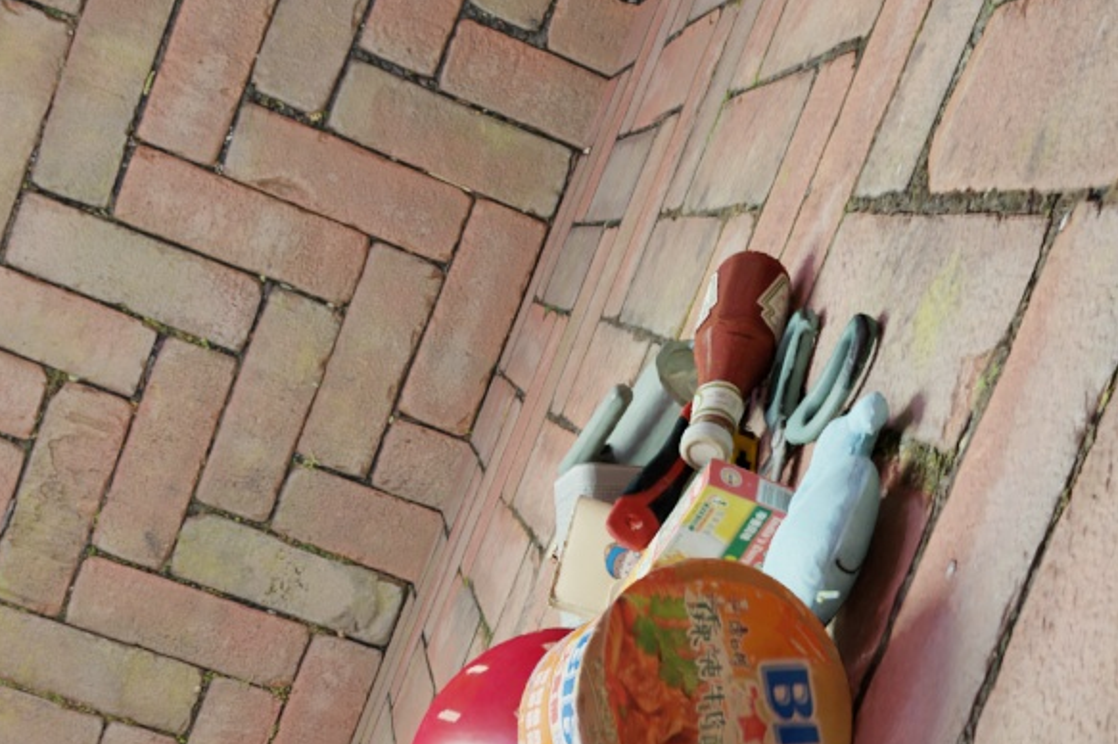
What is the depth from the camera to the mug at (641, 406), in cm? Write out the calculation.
Edges: (690, 342), (562, 475)
Real span parallel to the image plane ≈ 13.9 cm
Span in the image = √((690 - 562)² + (475 - 342)²) = 185 px
Focal length ≈ 1760 px
Depth = focal length × real span / span in the image = 1760 × 13.9 / 185 = 132.2 cm
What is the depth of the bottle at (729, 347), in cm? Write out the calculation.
Edges: (767, 254), (694, 469)
Real span parallel to the image plane ≈ 15.9 cm
Span in the image = √((767 - 694)² + (469 - 254)²) = 227 px
Depth = focal length × real span / span in the image = 1760 × 15.9 / 227 = 123.3 cm
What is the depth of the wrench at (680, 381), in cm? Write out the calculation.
Edges: (689, 344), (625, 554)
Real span parallel to the image plane ≈ 15.0 cm
Span in the image = √((689 - 625)² + (554 - 344)²) = 220 px
Depth = focal length × real span / span in the image = 1760 × 15.0 / 220 = 120.0 cm
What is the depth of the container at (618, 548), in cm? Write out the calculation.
Edges: (677, 458), (565, 623)
Real span parallel to the image plane ≈ 14.3 cm
Span in the image = √((677 - 565)² + (623 - 458)²) = 199 px
Depth = focal length × real span / span in the image = 1760 × 14.3 / 199 = 126.5 cm
